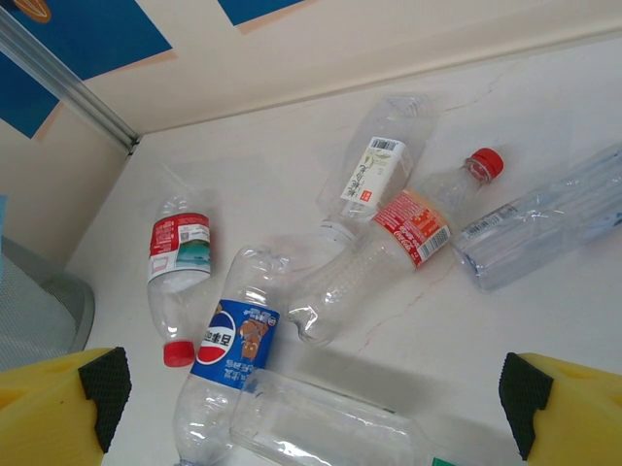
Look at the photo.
camera-to-surface at column 71, row 77 distance: 707mm.
closer one (the surface at column 106, row 252, the surface at column 565, row 72): The surface at column 565, row 72.
farther one between the surface at column 17, row 256 and the surface at column 345, row 359: The surface at column 17, row 256.
line length the surface at column 312, row 210 to the surface at column 565, row 72: 311mm.
dist the surface at column 142, row 353 to the surface at column 345, row 359: 265mm.
the surface at column 142, row 353 camera distance: 463mm.
measured distance the surface at column 71, row 77 to the surface at column 106, row 252: 356mm.
